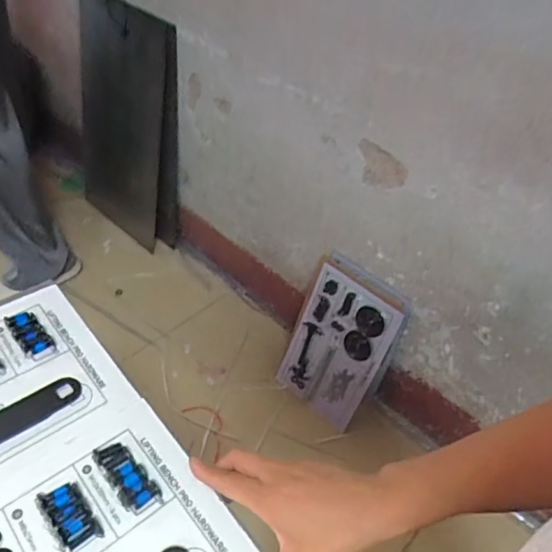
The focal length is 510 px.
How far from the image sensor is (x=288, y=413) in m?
1.30

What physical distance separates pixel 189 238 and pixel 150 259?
14.0cm

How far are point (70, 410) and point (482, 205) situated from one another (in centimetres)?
75.0

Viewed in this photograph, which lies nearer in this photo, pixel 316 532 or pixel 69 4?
pixel 316 532

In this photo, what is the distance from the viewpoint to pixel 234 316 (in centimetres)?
152.9

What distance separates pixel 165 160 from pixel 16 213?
17.08 inches

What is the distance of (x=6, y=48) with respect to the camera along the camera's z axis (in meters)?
1.40

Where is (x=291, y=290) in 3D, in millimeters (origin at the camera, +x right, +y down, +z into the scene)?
(45, 41, 1473)

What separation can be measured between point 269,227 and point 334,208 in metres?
0.23

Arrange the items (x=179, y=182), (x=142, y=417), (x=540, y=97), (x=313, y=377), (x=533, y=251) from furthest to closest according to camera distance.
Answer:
(x=179, y=182) > (x=313, y=377) > (x=533, y=251) > (x=540, y=97) > (x=142, y=417)

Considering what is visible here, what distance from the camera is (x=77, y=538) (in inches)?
15.47

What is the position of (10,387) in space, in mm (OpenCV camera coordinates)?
(-251, 105, 484)

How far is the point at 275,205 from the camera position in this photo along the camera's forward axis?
4.155ft

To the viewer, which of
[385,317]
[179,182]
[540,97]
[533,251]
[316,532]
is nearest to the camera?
[316,532]

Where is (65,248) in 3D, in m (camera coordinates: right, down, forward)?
(-0.621, -0.082, 1.512)

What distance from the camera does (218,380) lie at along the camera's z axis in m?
1.38

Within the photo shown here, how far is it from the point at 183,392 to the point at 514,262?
843 mm

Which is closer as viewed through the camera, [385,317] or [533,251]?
[533,251]

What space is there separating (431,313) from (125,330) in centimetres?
81.7

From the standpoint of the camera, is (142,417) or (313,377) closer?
(142,417)

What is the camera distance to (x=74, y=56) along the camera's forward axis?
1.60 m

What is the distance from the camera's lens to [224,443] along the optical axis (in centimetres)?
122.4

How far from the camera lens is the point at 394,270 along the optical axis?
1.12 m
